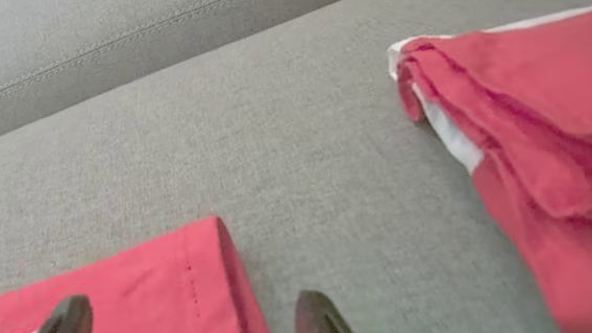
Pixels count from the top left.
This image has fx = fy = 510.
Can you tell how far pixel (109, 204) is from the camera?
Pixel (109, 204) has a depth from the camera of 23.0 centimetres.
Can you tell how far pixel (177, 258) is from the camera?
Pixel (177, 258) has a depth from the camera of 16.9 centimetres.
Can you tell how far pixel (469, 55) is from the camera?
Pixel (469, 55) has a depth from the camera of 18.9 centimetres.
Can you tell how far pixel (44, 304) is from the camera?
Pixel (44, 304) has a depth from the camera of 16.7 centimetres.
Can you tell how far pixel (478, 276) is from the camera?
Pixel (478, 276) has a depth from the camera of 17.2 centimetres.
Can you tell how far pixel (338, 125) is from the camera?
Pixel (338, 125) has a depth from the camera of 24.3 centimetres.
